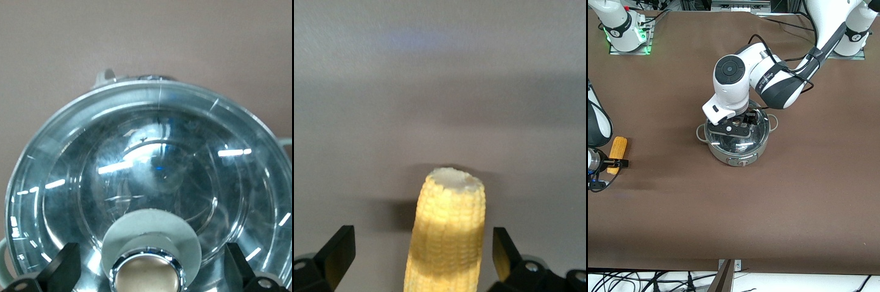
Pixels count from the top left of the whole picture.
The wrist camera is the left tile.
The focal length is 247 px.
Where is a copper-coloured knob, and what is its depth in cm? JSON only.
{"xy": [148, 279], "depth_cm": 14.0}
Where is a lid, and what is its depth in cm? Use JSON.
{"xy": [154, 165], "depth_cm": 21.1}
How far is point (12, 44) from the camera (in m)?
0.307
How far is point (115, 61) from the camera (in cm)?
30.9
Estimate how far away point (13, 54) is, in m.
0.309
